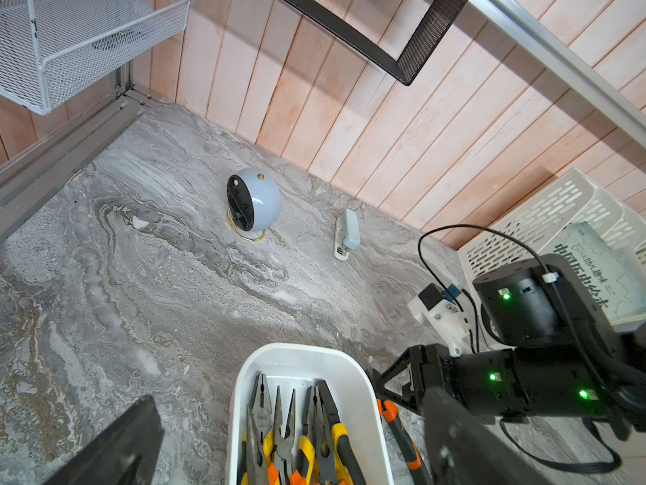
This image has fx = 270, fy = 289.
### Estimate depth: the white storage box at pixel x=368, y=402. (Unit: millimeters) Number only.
312

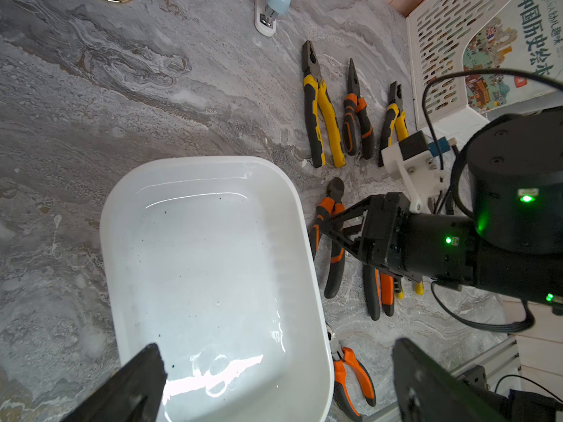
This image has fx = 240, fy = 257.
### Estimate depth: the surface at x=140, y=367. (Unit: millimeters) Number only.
76

